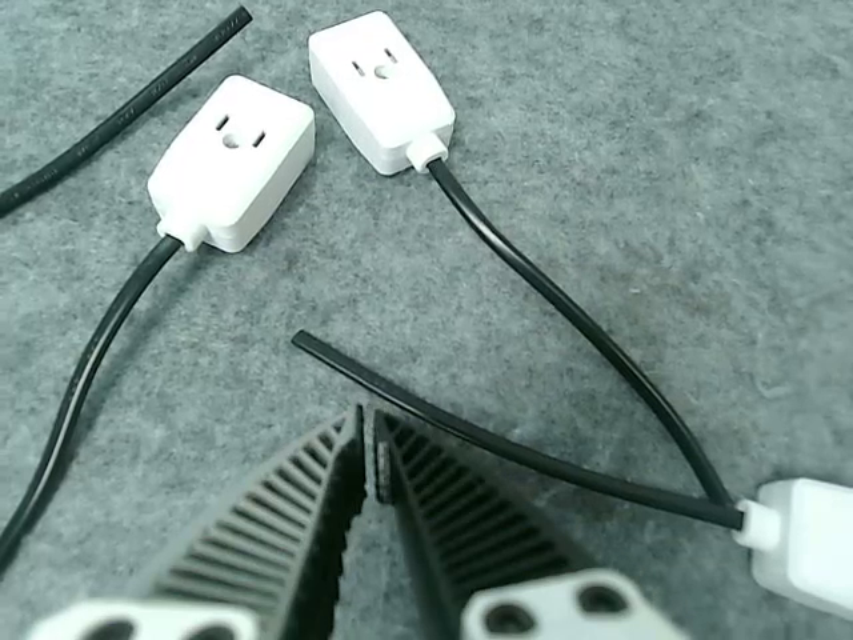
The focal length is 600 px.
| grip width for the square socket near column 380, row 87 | 3.2 cm |
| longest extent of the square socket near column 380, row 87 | 5.3 cm |
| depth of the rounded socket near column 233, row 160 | 16.6 cm |
